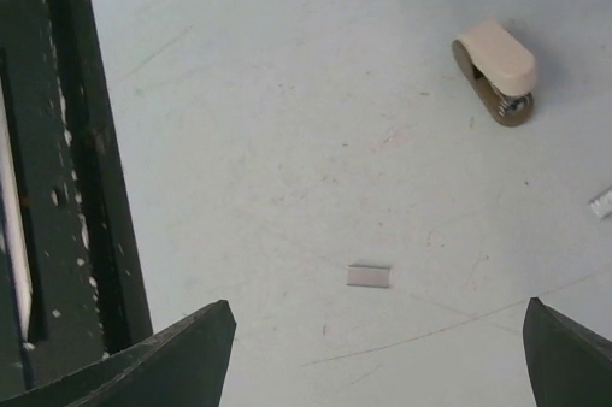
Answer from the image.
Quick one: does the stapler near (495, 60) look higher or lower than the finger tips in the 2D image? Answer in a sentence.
The stapler near (495, 60) is higher in the 2D image.
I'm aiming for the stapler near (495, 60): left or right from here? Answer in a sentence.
In the photo, the stapler near (495, 60) is found to the right of the gripper.
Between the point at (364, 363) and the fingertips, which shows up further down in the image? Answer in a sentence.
The point at (364, 363) is further down in the image.
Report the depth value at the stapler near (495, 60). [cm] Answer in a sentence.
The stapler near (495, 60) lies at roughly 30.4 cm from the camera.
